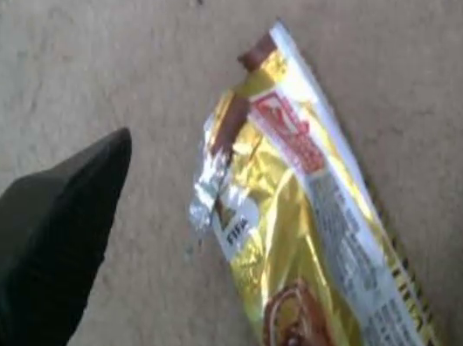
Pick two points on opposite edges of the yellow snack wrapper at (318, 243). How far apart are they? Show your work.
Real span: about 6.1 cm
Opposite edges: (236, 284), (378, 214)
Span in the image = sqrt((378 - 236)^2 + (284 - 214)^2) = 158 px
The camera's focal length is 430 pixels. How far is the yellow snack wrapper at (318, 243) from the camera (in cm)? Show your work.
Distance from the camera = focal length * real span / span in the image = 430 * 6.1 / 158 = 16.6 cm
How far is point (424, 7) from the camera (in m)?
0.198
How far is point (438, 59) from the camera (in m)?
0.194
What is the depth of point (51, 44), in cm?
19.2
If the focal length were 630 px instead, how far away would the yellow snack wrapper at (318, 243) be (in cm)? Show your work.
Distance from the camera = focal length * real span / span in the image = 630 * 6.1 / 158 = 24.3 cm
